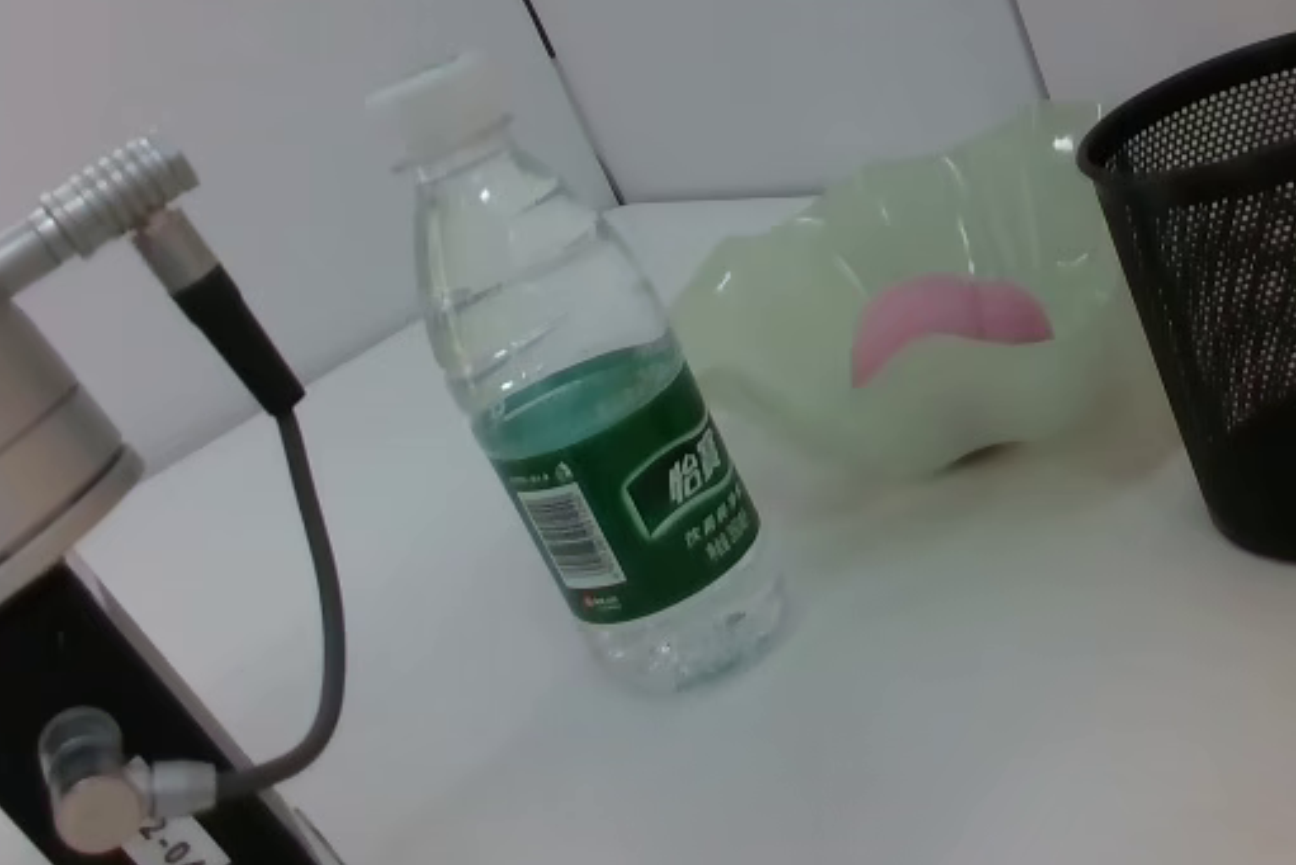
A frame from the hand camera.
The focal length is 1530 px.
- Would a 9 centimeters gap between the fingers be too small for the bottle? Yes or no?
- no
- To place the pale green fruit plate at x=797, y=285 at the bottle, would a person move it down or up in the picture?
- down
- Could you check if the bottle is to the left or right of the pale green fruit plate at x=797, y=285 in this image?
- left
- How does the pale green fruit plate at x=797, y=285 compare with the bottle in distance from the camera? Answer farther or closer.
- farther
